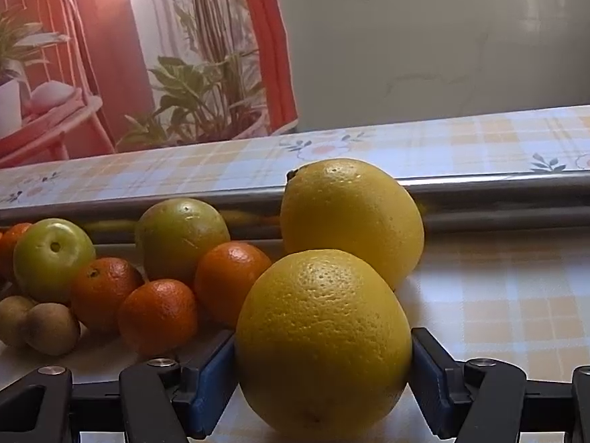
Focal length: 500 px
Operator: If the large yellow lemon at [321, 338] is the reference, is the green apple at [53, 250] closer to the camera or farther away?
Robot: farther
Operator: Which direction in the image, down or up, should the green apple be moved toward the large yellow lemon?
Robot: down
Operator: Is the large yellow lemon wider than 10 centimetres across? (yes/no)
Robot: no
Operator: Does the green apple need to be pushed right or left to be horizontally centred in the photo?
Robot: right
